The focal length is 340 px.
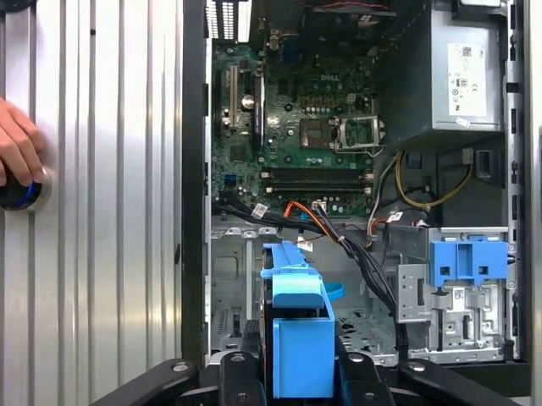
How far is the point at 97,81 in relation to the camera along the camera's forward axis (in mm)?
475

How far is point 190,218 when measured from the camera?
1.023 feet

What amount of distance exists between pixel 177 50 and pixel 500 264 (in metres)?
0.492

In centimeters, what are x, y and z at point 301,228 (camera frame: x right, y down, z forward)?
(4.2, 2.8, 43.3)

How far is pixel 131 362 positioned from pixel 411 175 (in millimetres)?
493

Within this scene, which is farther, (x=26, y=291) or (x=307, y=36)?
(x=26, y=291)

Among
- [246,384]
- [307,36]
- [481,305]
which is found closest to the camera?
[246,384]

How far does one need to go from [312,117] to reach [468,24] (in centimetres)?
20.9

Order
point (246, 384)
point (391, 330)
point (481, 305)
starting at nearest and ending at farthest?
point (246, 384) < point (481, 305) < point (391, 330)

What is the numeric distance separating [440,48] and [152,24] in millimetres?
390

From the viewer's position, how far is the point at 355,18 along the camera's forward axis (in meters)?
0.363

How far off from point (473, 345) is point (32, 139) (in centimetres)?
58.9

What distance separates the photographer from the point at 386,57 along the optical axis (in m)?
0.459

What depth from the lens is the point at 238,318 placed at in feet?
1.410

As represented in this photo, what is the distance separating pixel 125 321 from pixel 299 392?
433mm

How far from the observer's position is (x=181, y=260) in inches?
12.22

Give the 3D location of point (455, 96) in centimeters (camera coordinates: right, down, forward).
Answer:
(20.0, -11.8, 35.7)

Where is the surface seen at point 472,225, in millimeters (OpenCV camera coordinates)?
(255, 23, 417)

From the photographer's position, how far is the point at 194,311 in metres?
0.312

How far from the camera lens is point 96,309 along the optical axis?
469mm

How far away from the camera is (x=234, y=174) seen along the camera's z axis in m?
0.465

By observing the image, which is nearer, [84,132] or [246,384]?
[246,384]
